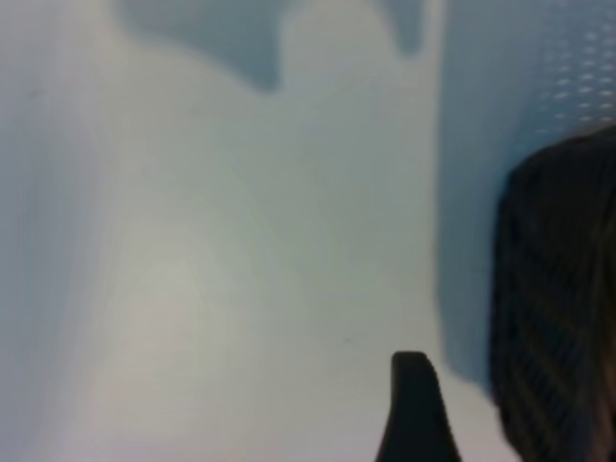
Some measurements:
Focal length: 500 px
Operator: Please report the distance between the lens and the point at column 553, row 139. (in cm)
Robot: 21.9
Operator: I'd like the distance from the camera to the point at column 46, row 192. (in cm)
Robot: 20.9
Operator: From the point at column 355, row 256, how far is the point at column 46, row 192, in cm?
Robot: 13.4
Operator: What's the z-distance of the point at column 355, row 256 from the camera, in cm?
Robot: 22.4
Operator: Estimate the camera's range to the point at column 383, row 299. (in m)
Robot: 0.233
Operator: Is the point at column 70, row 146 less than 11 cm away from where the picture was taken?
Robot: No.
